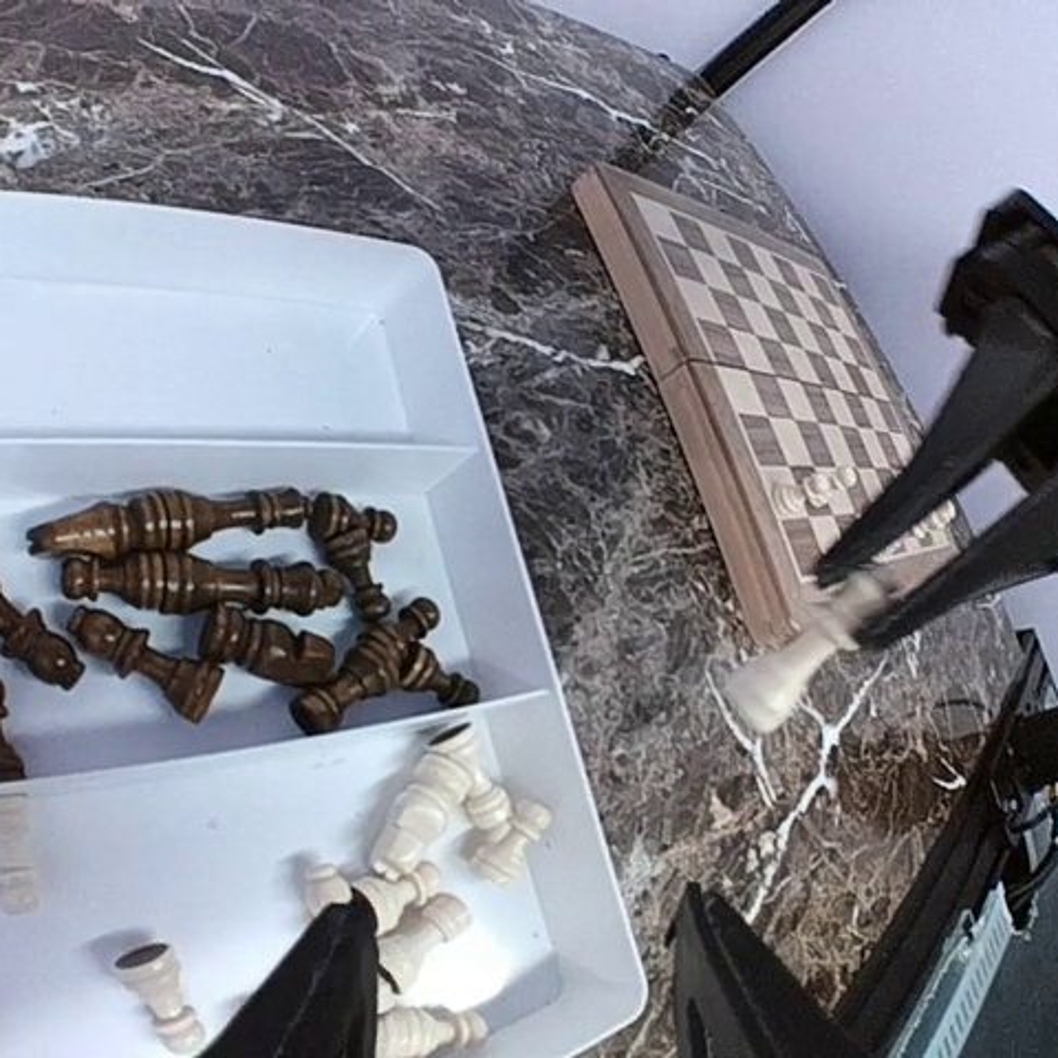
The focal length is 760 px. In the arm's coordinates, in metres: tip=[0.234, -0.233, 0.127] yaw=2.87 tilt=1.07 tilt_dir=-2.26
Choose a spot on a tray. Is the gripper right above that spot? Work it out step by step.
Tray: at (45, 353)
Spot straight below the gripper: (262, 916)
Gap right in the picture ≈ -0.094 m
Gap up in the picture ≈ 0.147 m
Picture right, in the arm's axes = (cos(yaw), sin(yaw)) = (cos(2.87), sin(2.87)) = (-0.963, 0.268)
Picture up, in the arm's axes = (-sin(yaw), cos(yaw)) = (-0.268, -0.963)
Move = gap right × picture right + gap up × picture up = -0.094 × (-0.963, 0.268) + 0.147 × (-0.268, -0.963) = (0.051, -0.167) m
New position = tip + move = (0.234, -0.233) + (0.051, -0.167) = (0.285, -0.400) m
Length of the move = √(0.051² + (-0.167)²) = 0.175 m
Lined up (within 0.02 m)? 0.175 ≥ 0.02, so no
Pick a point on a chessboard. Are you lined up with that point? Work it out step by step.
Chessboard: at (794, 419)
Spot straight below the gripper: (262, 916)
Gap right in the picture ≈ 0.262 m
Gap up in the picture ≈ 0.258 m
Picture right, in the arm's axes = (cos(yaw), sin(yaw)) = (cos(2.87), sin(2.87)) = (-0.963, 0.268)
Picture up, in the arm's axes = (-sin(yaw), cos(yaw)) = (-0.268, -0.963)
Move = gap right × picture right + gap up × picture up = 0.262 × (-0.963, 0.268) + 0.258 × (-0.268, -0.963) = (-0.321, -0.178) m
New position = tip + move = (0.234, -0.233) + (-0.321, -0.178) = (-0.087, -0.411) m
Length of the move = √((-0.321)² + (-0.178)²) = 0.367 m
Lined up (within 0.02 m)? 0.367 ≥ 0.02, so no
